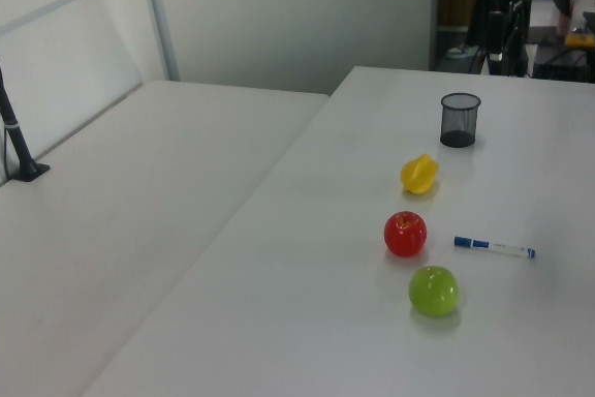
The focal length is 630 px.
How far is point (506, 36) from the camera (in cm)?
100.3
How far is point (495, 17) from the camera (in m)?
0.973
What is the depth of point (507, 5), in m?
0.984
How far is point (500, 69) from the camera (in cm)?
102.7
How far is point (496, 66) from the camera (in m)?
1.021
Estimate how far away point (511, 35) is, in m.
1.004
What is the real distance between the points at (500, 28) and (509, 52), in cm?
13.5
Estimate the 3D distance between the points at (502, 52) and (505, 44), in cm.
1.3
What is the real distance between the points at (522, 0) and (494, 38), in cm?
6.8
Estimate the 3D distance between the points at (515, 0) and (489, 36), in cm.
6.6
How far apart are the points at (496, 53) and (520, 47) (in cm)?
11.5
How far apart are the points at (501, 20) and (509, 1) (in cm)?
3.8
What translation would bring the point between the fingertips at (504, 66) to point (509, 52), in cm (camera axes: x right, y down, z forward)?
1.7, -3.3, 2.7
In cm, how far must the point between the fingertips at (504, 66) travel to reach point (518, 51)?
4.7
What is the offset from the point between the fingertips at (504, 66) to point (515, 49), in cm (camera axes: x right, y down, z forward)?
2.5, -3.5, 1.9
